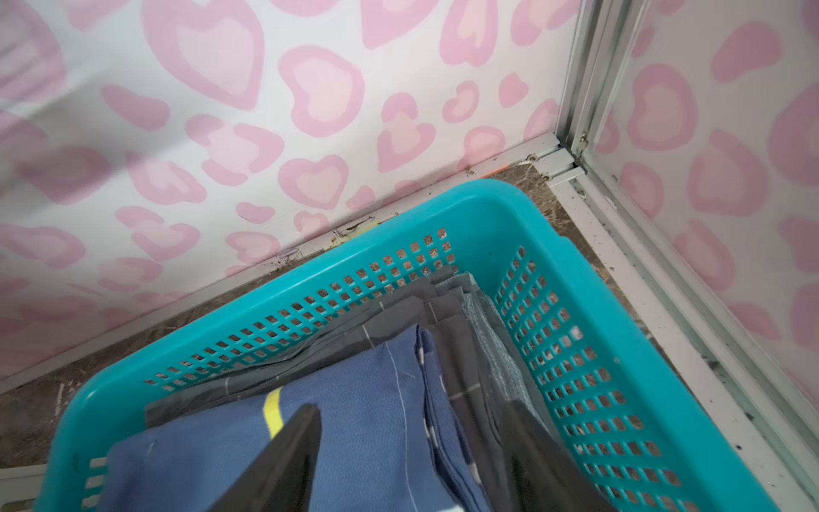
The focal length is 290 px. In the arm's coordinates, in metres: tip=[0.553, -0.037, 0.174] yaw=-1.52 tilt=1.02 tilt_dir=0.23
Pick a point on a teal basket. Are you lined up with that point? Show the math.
Teal basket: at (646, 445)
Going straight down, the gripper lands at: (439, 427)
Gap right in the image ≈ 0.096 m
Gap up in the image ≈ -0.006 m
Image right, in the arm's axes = (cos(yaw), sin(yaw)) = (cos(-1.52), sin(-1.52)) = (0.051, -0.999)
Image up, in the arm's axes = (-sin(yaw), cos(yaw)) = (0.999, 0.051)
Move = gap right · image right + gap up · image up = 0.096 · (0.051, -0.999) + (-0.006) · (0.999, 0.051) = (-0.001, -0.096) m
Target = tip + move = (0.553, -0.037) + (-0.001, -0.096) = (0.552, -0.133) m
Length of the move = √((-0.001)² + (-0.096)²) = 0.096 m
Lined up (within 0.02 m)? 0.096 ≥ 0.02, so no
